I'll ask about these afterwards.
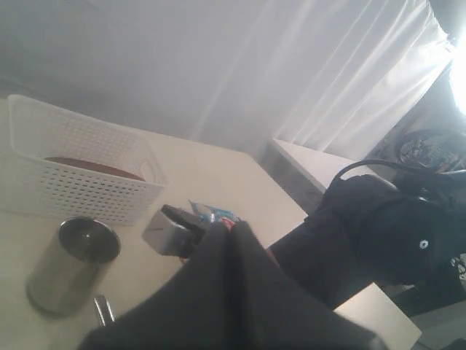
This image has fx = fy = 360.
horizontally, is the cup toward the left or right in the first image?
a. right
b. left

b

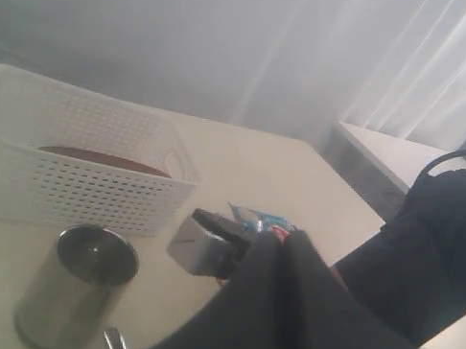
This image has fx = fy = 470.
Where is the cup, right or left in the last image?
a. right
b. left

b

